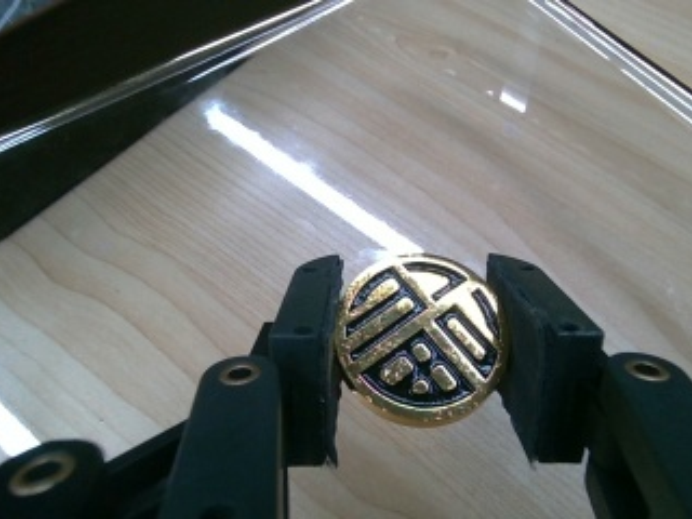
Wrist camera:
How far apart are the spot at (496, 483) and the spot at (578, 68) in real space, point to point (cm)? Return JSON. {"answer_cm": 19.6}
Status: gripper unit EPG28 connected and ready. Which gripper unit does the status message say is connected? The status message says gripper unit EPG28 is connected.
How far is the spot at (50, 200) away from the round gold-and-black knob at (420, 342) (cm)? Return JSON. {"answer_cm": 17.2}
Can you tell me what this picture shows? A black two-fingered gripper is holding a round gold-and-black object over a shiny surface with a light wood grain.
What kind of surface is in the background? A glossy, light wood-grain surface
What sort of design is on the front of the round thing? It has raised gold bars, lines and small blocks set against a black background.
I need to know: is the round gold-and-black knob at (420, 342) nearer the camera than the spot at (76, 305) is? Return JSON. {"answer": true}
The spot at (578, 68): how much farther than the spot at (654, 316) (cm)? Return JSON. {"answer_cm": 6.0}
